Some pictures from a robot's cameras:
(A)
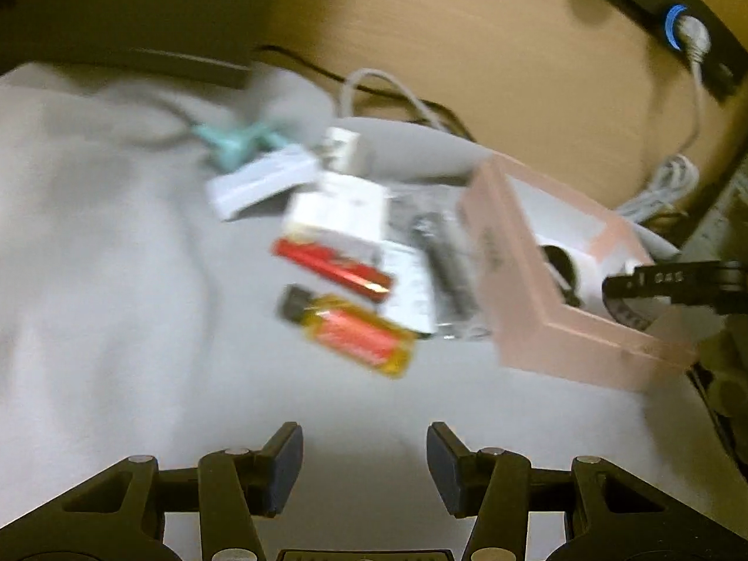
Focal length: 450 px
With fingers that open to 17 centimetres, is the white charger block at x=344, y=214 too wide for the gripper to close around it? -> No.
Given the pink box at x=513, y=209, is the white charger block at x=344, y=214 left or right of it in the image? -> Left.
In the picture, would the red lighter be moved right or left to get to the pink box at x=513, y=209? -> Right.
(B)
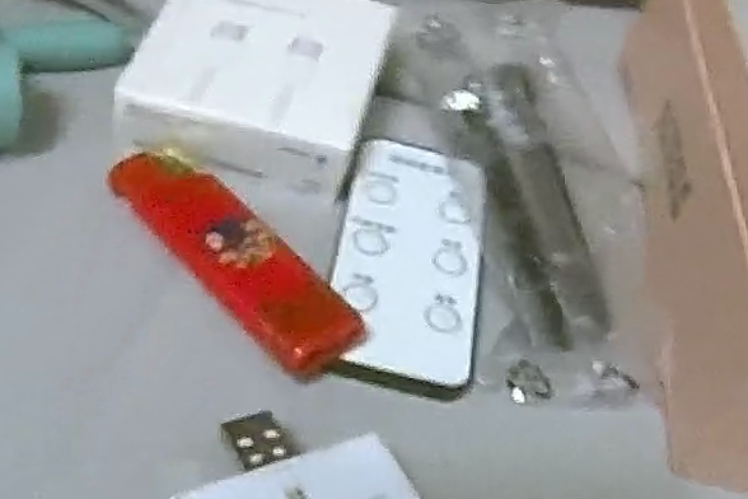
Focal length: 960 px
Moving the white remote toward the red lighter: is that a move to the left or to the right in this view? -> Left.
